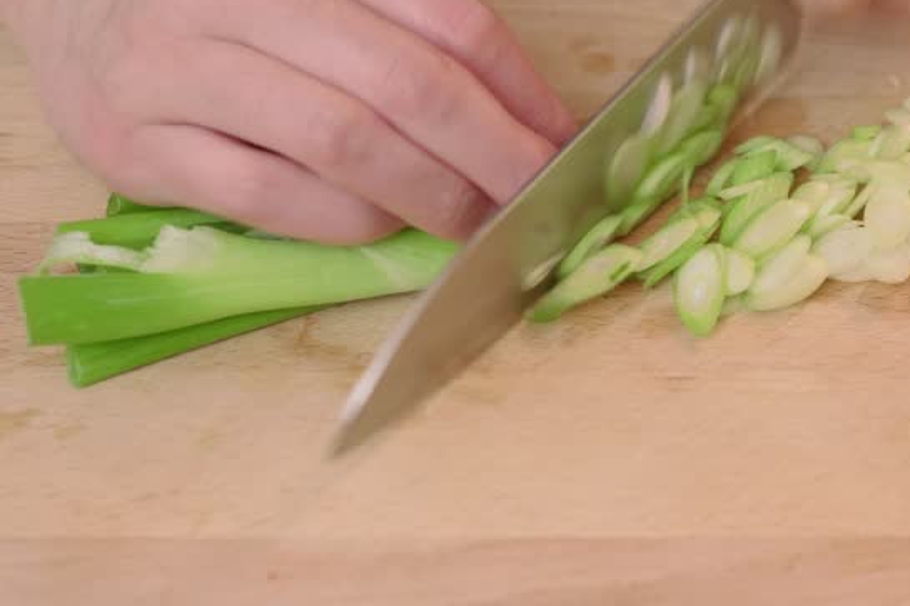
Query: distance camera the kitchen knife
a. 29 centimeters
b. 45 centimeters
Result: b
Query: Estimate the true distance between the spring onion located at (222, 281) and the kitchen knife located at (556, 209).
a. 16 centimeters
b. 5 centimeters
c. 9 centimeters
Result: c
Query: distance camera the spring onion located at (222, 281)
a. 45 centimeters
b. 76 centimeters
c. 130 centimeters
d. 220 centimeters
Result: a
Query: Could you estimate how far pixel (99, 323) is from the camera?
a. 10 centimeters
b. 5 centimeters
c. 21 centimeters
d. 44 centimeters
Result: d
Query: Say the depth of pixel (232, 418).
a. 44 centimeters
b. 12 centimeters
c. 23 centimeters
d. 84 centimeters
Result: a
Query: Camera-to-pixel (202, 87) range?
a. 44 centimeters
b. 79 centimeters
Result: a
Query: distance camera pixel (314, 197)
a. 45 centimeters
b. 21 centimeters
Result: a
